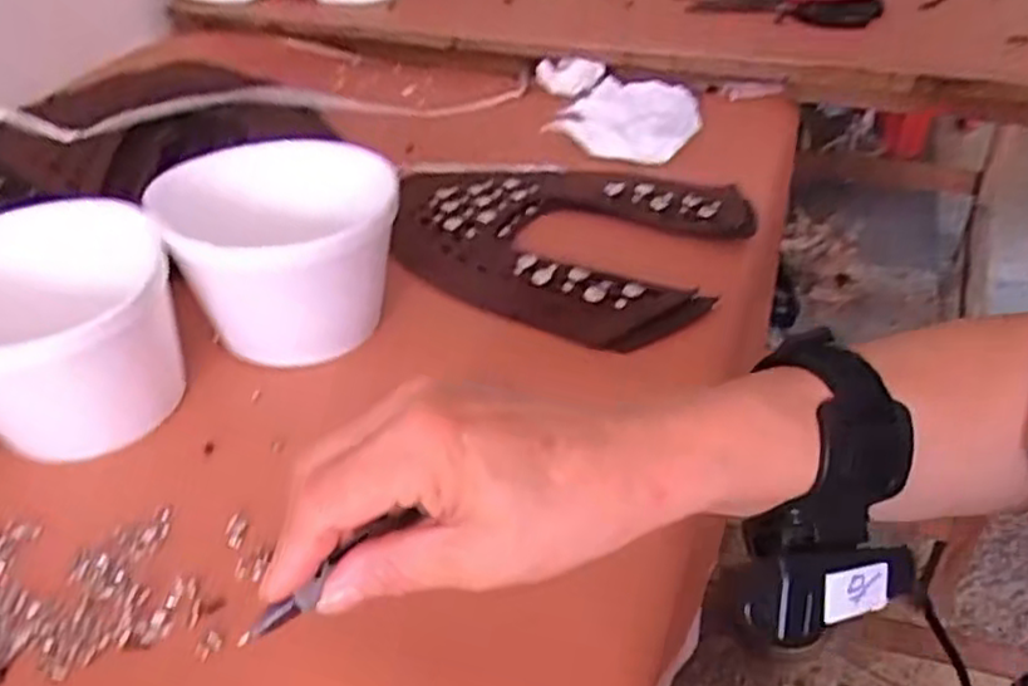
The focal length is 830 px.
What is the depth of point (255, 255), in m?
0.414
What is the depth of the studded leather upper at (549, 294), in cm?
54.4
